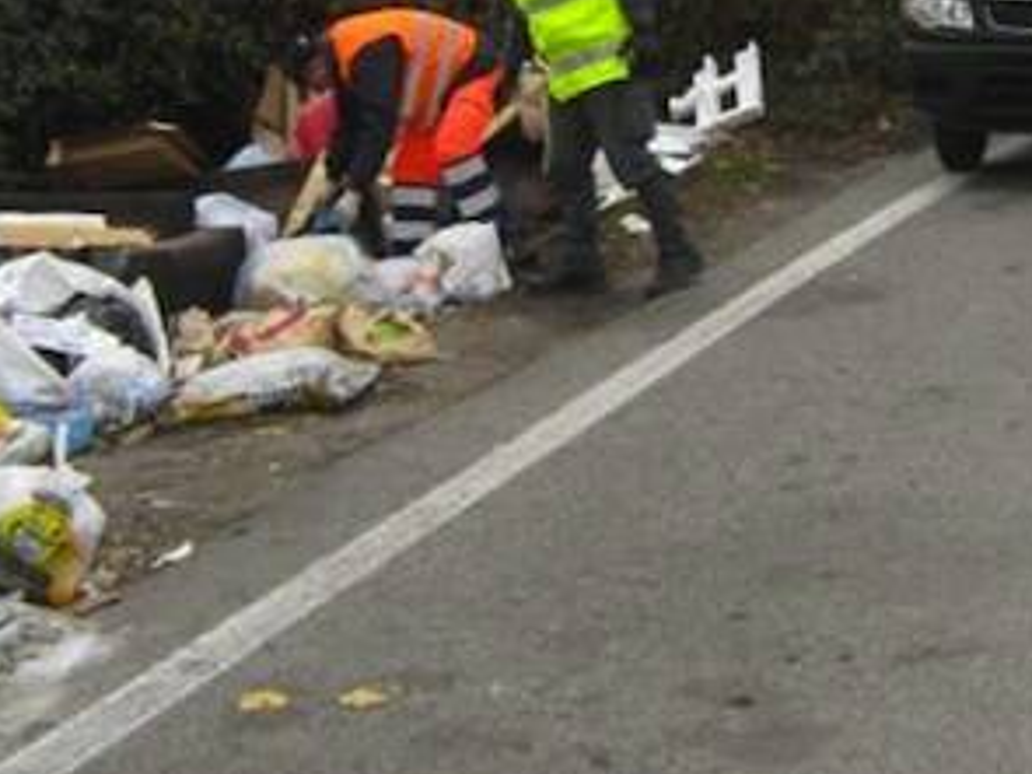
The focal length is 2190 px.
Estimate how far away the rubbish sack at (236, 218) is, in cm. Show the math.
Edge pixels: (195, 198), (272, 241)
True span ≈ 37.0 cm
Apparent span = √((272 − 195)² + (241 − 198)²) = 88 px
Depth = focal length × true span / apparent span = 2190 × 37.0 / 88 = 920.8 cm
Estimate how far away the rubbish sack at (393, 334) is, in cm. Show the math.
Edge pixels: (336, 332), (437, 342)
True span ≈ 36.3 cm
Apparent span = √((437 − 336)² + (342 − 332)²) = 101 px
Depth = focal length × true span / apparent span = 2190 × 36.3 / 101 = 787.1 cm
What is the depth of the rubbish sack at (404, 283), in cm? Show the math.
Edge pixels: (366, 286), (441, 287)
True span ≈ 29.8 cm
Apparent span = √((441 − 366)² + (287 − 286)²) = 75 px
Depth = focal length × true span / apparent span = 2190 × 29.8 / 75 = 870.2 cm
